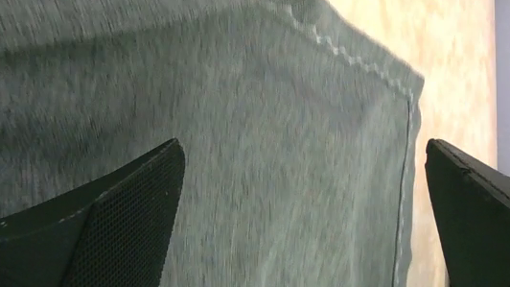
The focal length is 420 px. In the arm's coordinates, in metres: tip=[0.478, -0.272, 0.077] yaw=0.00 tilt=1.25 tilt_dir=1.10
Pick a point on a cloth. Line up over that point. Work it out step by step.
Cloth: pixel (81, 53)
Going straight down, the gripper lands at: (201, 151)
Error right in the image ≈ -0.055 m
Error up in the image ≈ 0.033 m
Image right, in the arm's axes = (cos(yaw), sin(yaw)) = (cos(0.00), sin(0.00)) = (1.000, 0.000)
Image up, in the arm's axes = (-sin(yaw), cos(yaw)) = (0.000, 1.000)
Move = error right × image right + error up × image up = -0.055 × (1.000, 0.000) + 0.033 × (0.000, 1.000) = (-0.055, 0.033) m
Target = tip + move = (0.478, -0.272) + (-0.055, 0.033) = (0.423, -0.239) m
Distance to move = √((-0.055)² + 0.033²) = 0.064 m
Lined up already (within 0.02 m)? 0.064 ≥ 0.02, so no
